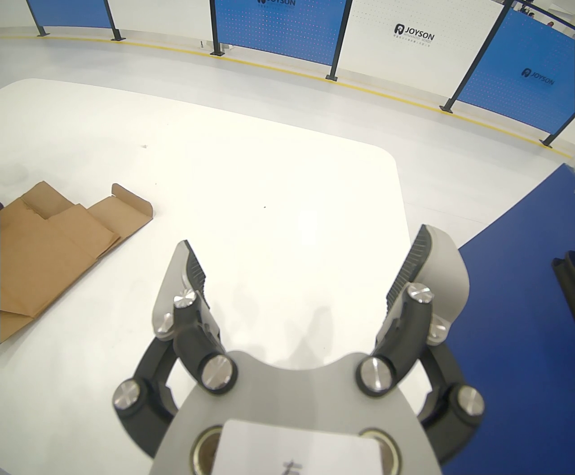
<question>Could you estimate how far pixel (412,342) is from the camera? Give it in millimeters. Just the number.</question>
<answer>69</answer>
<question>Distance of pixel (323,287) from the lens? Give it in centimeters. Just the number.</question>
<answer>26.2</answer>
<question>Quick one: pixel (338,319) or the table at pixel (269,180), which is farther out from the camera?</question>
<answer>table at pixel (269,180)</answer>
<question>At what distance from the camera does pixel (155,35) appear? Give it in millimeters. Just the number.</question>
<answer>2643</answer>
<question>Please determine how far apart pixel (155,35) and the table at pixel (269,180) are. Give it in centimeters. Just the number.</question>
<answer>386.4</answer>
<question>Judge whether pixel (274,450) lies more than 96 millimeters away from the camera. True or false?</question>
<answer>false</answer>
